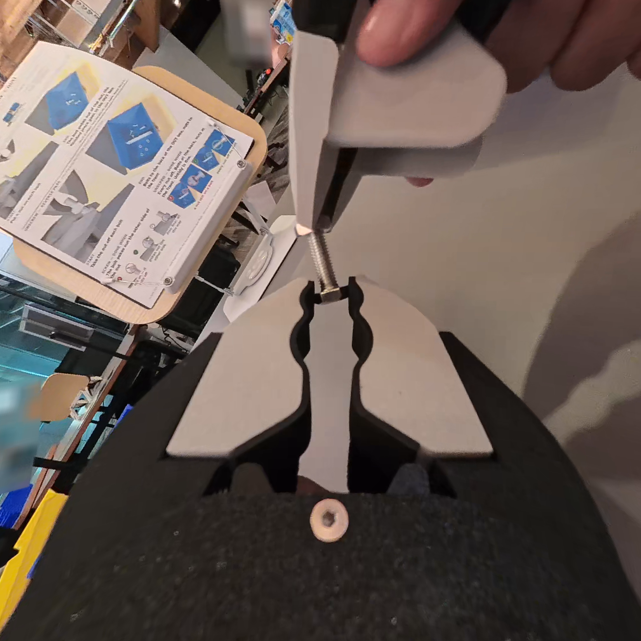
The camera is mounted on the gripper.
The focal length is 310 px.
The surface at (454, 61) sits 7.7 cm from the camera.
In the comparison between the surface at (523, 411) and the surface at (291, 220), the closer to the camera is the surface at (523, 411).
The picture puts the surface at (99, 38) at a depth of 445.7 cm.
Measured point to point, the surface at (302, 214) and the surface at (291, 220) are 47.7 cm apart.
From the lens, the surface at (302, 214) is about 11.0 cm away.
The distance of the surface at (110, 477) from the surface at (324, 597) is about 4.4 cm.
